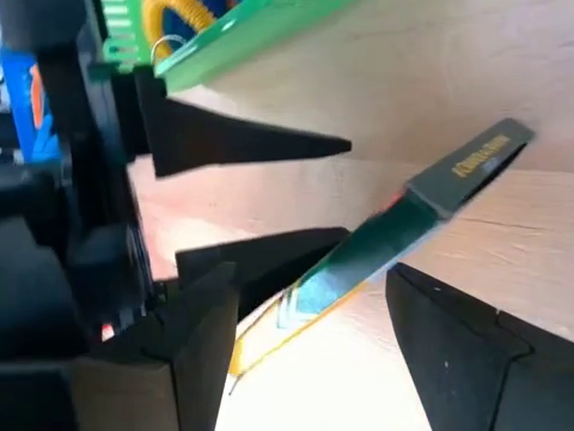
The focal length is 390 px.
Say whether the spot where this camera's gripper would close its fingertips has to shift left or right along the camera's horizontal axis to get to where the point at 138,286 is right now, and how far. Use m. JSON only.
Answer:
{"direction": "left", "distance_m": 0.055}

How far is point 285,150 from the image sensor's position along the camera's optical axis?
0.132 meters

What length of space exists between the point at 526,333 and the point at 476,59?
90mm

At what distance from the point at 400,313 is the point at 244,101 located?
0.152 m

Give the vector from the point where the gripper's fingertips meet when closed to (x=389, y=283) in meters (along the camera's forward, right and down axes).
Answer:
(-0.002, 0.019, 0.001)

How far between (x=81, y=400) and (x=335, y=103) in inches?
6.00

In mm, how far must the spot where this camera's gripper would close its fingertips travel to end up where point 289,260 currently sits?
42

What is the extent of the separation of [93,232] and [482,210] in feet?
0.415

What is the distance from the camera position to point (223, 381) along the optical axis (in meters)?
0.088

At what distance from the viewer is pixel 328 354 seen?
20.7cm

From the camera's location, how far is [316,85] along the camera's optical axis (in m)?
0.173

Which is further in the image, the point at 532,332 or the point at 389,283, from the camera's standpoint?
the point at 389,283

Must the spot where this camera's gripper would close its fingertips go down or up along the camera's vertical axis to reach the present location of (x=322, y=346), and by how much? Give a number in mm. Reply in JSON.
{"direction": "down", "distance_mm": 53}

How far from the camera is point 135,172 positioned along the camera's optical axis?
0.348 meters

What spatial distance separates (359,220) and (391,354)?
6.2 cm

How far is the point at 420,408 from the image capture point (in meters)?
0.170

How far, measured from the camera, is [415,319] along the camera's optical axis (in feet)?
0.294

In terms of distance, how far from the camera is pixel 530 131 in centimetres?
11.6

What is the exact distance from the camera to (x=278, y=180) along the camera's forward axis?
0.678 feet

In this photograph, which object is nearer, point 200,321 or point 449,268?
point 200,321

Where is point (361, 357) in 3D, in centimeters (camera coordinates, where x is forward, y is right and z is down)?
(19.0, 3.6, 6.9)

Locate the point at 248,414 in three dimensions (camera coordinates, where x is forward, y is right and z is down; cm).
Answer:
(29.0, -2.9, 14.9)

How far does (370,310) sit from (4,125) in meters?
0.494

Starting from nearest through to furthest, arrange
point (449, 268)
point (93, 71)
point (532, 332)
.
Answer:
point (532, 332) < point (93, 71) < point (449, 268)

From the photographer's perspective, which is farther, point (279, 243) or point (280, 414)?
point (280, 414)

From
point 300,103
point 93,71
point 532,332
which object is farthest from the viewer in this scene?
point 300,103

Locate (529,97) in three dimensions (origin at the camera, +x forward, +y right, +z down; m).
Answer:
(0.115, 0.072, -0.035)
